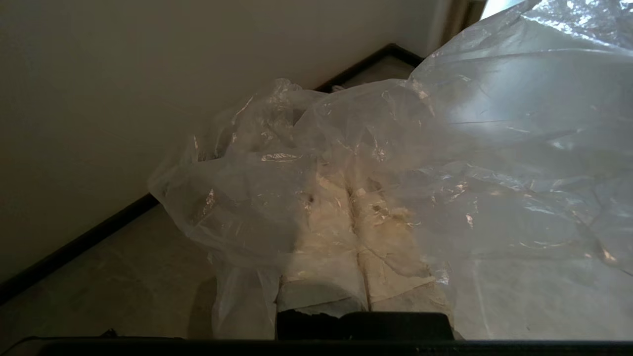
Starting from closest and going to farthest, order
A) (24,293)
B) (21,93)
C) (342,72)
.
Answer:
(21,93) < (24,293) < (342,72)

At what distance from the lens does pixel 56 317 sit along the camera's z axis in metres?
0.724

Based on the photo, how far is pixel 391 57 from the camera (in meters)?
1.382

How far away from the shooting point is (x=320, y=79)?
1.156 metres

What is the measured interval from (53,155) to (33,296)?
0.403m

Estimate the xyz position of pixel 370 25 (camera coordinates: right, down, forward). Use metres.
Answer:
(0.201, -0.582, 1.209)

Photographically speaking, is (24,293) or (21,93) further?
(24,293)

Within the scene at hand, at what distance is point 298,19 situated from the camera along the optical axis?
0.927 meters

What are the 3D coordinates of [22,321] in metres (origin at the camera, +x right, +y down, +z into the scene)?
(-0.670, 0.325, 0.723)

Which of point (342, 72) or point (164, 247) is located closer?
point (164, 247)

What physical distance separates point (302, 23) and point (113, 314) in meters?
0.908

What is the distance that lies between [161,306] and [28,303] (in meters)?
0.322

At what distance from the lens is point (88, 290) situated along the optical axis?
2.494 ft

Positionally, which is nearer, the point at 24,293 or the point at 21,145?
the point at 21,145

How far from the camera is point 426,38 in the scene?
1362 mm

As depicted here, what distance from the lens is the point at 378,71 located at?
1.315m

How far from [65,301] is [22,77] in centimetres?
52.6

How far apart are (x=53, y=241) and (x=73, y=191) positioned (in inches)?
5.44

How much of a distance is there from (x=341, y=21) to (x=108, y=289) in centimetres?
103.6

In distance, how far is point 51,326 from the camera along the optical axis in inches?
28.00

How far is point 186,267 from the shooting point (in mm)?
784

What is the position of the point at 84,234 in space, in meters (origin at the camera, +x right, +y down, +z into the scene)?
(-0.573, 0.136, 0.781)

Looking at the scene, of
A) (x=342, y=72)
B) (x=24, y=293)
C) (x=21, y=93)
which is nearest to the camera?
(x=21, y=93)
